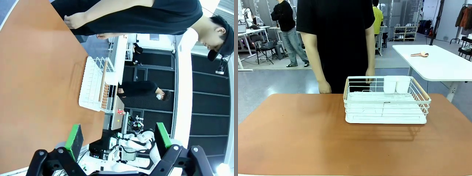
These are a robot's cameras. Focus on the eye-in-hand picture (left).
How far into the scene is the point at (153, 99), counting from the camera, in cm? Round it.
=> 339 centimeters
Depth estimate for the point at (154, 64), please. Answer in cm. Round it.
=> 365 centimeters
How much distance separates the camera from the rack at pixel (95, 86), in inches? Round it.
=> 39 inches
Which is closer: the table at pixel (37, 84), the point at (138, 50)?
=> the table at pixel (37, 84)
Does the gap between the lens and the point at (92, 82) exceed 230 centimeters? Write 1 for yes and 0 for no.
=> 0
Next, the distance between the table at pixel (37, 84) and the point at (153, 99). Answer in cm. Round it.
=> 325 centimeters
